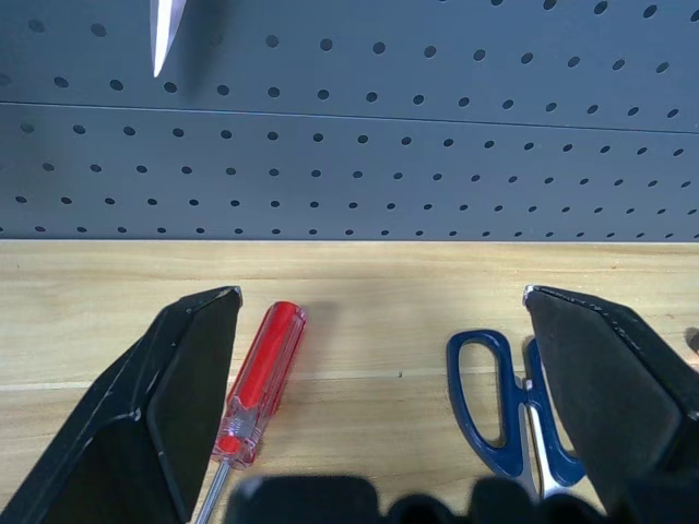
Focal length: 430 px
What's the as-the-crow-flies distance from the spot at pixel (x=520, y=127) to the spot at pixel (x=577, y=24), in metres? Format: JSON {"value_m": 0.055}
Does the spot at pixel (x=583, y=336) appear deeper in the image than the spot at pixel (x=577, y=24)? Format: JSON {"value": false}
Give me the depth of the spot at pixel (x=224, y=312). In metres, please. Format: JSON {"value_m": 0.095}
